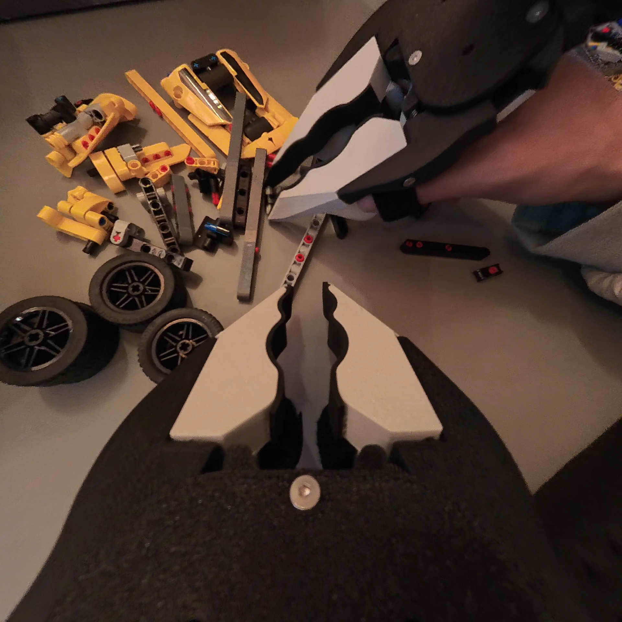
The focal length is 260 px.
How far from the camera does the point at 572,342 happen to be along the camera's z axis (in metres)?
0.200

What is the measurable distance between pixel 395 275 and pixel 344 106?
110 millimetres

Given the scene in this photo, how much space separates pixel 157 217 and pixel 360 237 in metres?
0.140

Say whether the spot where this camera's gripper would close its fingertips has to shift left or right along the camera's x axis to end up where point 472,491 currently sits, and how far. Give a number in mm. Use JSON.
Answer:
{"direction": "right", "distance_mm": 33}

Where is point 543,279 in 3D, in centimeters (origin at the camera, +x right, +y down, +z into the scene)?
(19.2, -2.6, 21.5)

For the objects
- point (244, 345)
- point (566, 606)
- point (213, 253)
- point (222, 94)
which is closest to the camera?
point (566, 606)

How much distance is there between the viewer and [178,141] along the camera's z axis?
0.658 ft

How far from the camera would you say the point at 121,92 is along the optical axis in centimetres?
20.6

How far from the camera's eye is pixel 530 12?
92mm

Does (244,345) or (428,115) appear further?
(428,115)

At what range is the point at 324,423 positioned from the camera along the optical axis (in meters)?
0.156

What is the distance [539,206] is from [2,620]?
1.189 ft

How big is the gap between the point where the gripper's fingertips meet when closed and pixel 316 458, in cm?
9.9

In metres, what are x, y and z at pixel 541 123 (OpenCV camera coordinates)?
(0.105, -0.085, 0.119)

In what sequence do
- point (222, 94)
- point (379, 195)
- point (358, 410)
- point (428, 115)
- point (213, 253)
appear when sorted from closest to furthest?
point (358, 410) < point (428, 115) < point (379, 195) < point (213, 253) < point (222, 94)

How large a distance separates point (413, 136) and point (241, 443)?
140 millimetres

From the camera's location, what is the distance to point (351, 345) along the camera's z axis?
0.091m

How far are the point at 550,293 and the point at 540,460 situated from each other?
0.127 m

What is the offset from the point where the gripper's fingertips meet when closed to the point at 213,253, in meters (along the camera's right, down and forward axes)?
(-0.067, -0.025, 0.025)

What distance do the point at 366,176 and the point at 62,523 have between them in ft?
0.736

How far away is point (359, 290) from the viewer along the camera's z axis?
0.613 feet

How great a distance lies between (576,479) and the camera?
0.159m

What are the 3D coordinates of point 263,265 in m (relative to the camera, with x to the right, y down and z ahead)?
(-0.033, -0.032, 0.181)

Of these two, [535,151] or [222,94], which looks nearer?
[535,151]

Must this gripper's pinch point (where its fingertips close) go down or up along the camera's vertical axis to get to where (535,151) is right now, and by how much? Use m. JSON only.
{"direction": "up", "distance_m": 0.060}

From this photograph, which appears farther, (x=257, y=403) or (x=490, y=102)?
(x=490, y=102)

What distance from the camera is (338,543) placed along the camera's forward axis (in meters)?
0.043
